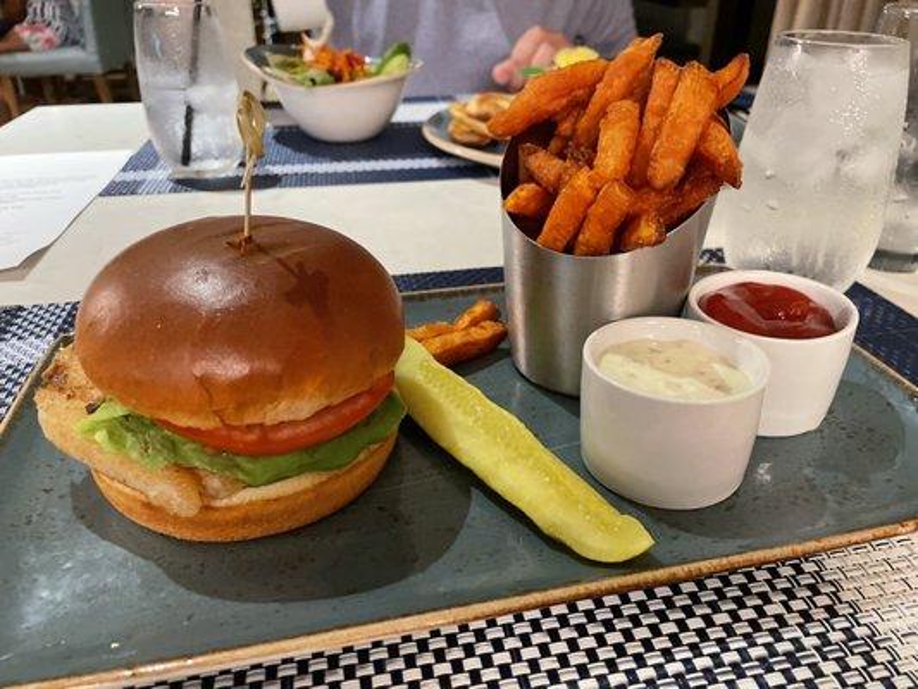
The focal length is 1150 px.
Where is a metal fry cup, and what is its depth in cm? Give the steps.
Pixel: (584, 286)
Opposite edges: (508, 314), (701, 242)
Apparent span = sqrt((701 - 508)^2 + (314 - 242)^2) = 206 px
True span ≈ 8.4 cm
Depth = focal length * true span / apparent span = 1150 * 8.4 / 206 = 46.9 cm
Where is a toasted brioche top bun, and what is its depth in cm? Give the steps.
Pixel: (238, 324)
Opposite edges: (76, 335), (400, 314)
Apparent span = sqrt((400 - 76)^2 + (335 - 314)^2) = 325 px
True span ≈ 11.1 cm
Depth = focal length * true span / apparent span = 1150 * 11.1 / 325 = 39.3 cm
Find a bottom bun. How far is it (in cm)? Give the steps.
Pixel: (252, 510)
Opposite edges: (117, 510), (376, 476)
Apparent span = sqrt((376 - 117)^2 + (510 - 476)^2) = 261 px
True span ≈ 9.1 cm
Depth = focal length * true span / apparent span = 1150 * 9.1 / 261 = 40.1 cm
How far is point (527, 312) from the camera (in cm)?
48.2
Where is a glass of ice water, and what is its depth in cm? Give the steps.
Pixel: (818, 155)
Opposite edges: (781, 269), (856, 35)
Apparent span = sqrt((856 - 781)^2 + (269 - 35)^2) = 246 px
True span ≈ 11.5 cm
Depth = focal length * true span / apparent span = 1150 * 11.5 / 246 = 53.8 cm
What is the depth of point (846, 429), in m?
0.453
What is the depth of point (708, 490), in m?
0.409
